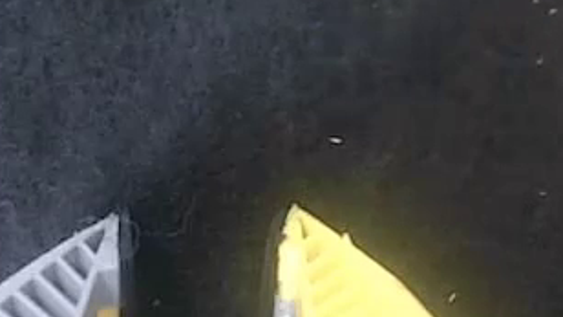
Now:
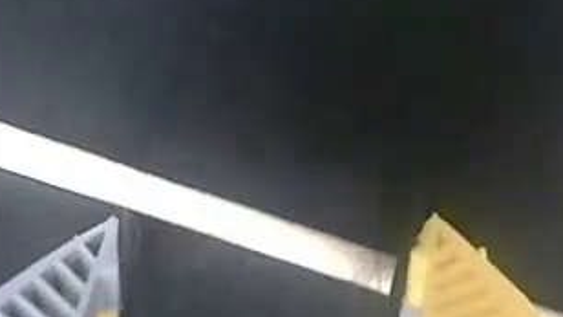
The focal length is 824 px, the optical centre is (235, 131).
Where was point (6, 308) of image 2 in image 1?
on the gripper
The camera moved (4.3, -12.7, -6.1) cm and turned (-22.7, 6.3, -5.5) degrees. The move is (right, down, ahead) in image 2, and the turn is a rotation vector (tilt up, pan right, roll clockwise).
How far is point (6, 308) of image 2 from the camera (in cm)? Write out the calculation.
In image 1: it moves with the camera, so can't triangulate
Depth by eye ≈ 9.8 cm
